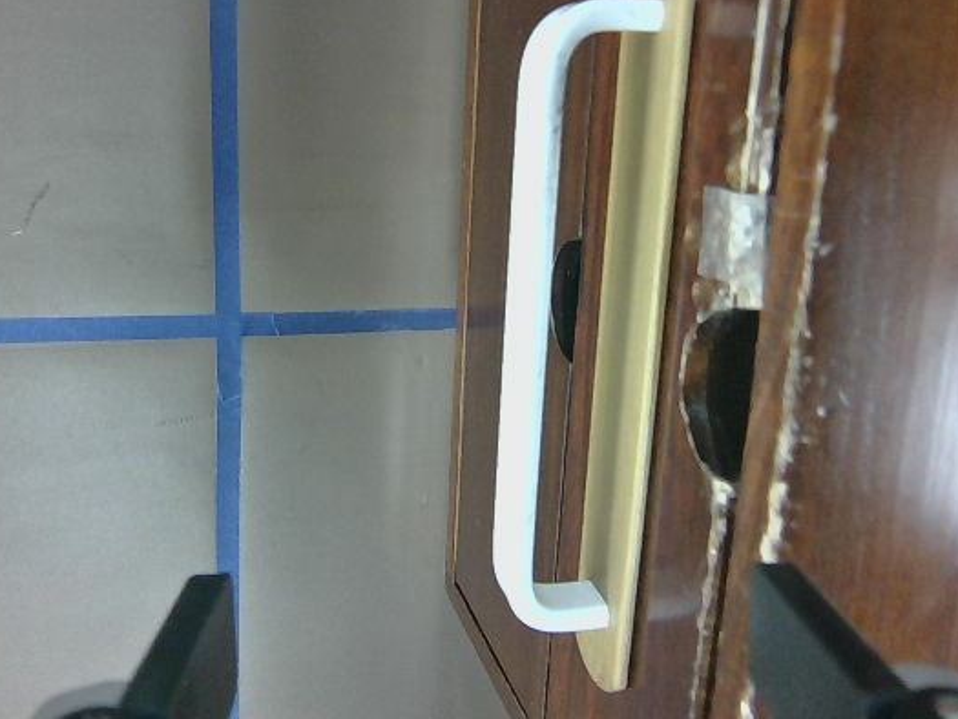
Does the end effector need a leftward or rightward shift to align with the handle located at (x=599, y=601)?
right
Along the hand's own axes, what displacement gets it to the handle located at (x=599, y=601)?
right: 3.7 cm; down: 3.9 cm; forward: 7.1 cm
